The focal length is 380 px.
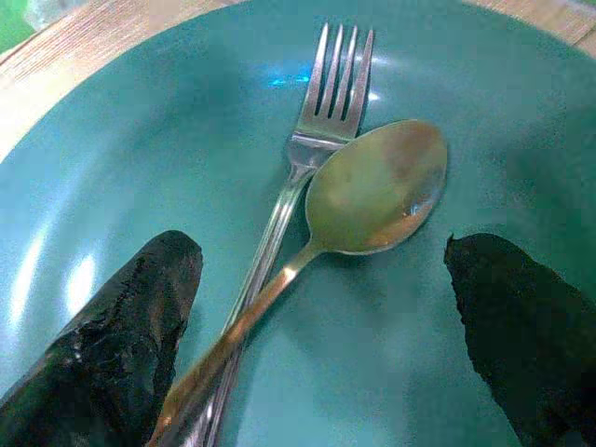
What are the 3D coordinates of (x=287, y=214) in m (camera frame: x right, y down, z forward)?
(-0.004, -0.002, 0.128)

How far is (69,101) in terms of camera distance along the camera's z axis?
133mm

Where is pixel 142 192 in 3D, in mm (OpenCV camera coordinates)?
(-58, -10, 140)

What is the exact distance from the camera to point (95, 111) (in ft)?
0.446

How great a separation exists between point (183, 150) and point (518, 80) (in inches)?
4.58

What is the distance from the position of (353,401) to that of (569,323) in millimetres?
60

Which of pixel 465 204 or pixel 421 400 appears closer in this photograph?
pixel 421 400

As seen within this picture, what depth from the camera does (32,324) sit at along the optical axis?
11.8 centimetres

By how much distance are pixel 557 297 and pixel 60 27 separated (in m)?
0.256

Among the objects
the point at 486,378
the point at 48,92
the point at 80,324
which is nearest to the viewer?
the point at 80,324

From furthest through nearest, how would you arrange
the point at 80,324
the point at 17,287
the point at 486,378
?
the point at 17,287, the point at 486,378, the point at 80,324

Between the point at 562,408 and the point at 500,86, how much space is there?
3.77 inches

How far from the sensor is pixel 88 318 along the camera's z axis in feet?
0.208

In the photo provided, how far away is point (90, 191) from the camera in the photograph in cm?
13.6

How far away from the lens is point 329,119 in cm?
13.7

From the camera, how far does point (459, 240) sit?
0.095 metres

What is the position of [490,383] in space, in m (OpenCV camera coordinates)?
(0.042, 0.036, 0.082)

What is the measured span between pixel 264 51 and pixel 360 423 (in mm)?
126

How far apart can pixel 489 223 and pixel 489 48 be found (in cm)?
5.6

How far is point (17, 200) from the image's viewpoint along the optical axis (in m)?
0.127

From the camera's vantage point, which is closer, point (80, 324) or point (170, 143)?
point (80, 324)

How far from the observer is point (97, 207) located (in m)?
0.136

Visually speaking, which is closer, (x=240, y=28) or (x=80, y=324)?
(x=80, y=324)
